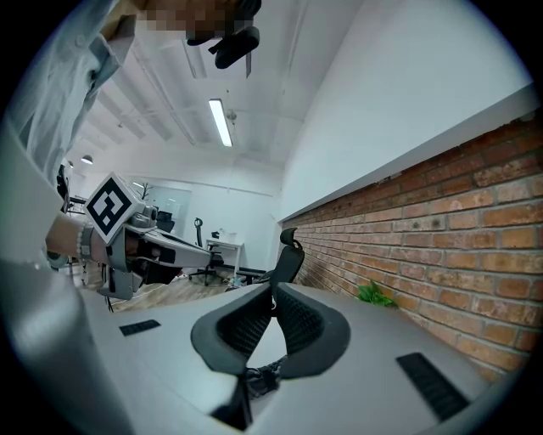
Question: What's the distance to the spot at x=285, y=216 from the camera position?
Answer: 241.4cm

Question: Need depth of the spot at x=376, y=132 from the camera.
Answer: 42.9cm

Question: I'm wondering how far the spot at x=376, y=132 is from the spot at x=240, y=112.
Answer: 264.7cm

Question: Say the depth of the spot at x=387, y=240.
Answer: 47.4cm

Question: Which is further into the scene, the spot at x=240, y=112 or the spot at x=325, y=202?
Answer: the spot at x=240, y=112

